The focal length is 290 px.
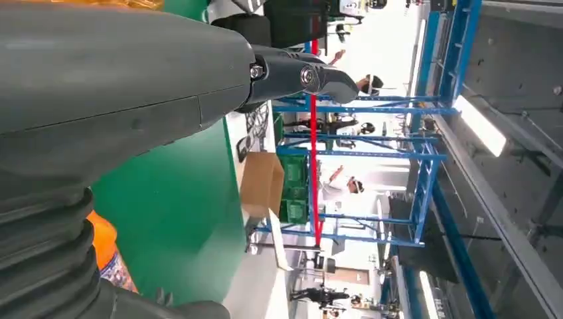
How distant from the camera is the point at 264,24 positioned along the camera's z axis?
0.730 m

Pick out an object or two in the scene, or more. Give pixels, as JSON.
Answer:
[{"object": "orange bottle", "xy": [103, 242]}]
